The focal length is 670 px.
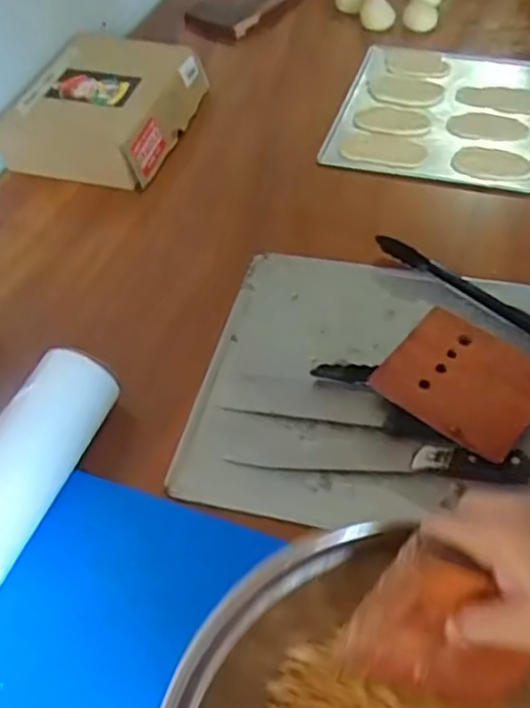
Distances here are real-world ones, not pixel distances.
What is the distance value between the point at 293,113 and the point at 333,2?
0.29 m

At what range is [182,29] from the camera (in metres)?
1.22

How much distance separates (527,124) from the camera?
0.97m

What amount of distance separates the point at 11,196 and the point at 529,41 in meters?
0.94

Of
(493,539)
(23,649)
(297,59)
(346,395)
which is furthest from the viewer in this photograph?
(297,59)

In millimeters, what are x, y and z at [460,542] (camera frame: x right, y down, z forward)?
(117, 113, 402)

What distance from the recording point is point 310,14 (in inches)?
47.10

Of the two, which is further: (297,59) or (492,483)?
(297,59)

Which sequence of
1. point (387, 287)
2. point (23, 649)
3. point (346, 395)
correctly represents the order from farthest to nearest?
point (387, 287) → point (346, 395) → point (23, 649)

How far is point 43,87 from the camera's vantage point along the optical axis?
972 millimetres

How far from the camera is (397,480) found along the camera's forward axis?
635mm

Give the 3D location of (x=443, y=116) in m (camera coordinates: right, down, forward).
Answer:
(0.273, -0.364, 1.001)

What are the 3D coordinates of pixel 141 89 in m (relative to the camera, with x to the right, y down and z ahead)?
(-0.179, -0.383, 0.962)

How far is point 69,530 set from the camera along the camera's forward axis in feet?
2.08

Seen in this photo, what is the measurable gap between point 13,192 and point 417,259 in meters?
0.58

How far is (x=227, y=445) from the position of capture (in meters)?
0.67

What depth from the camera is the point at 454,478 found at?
62.8 centimetres

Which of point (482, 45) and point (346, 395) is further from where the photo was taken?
point (482, 45)

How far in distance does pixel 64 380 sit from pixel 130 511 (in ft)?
0.46

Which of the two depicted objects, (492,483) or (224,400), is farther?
(224,400)

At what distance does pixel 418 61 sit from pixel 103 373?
80.0 cm

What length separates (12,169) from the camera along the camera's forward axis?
97.2 cm

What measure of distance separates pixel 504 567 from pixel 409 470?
0.25 metres
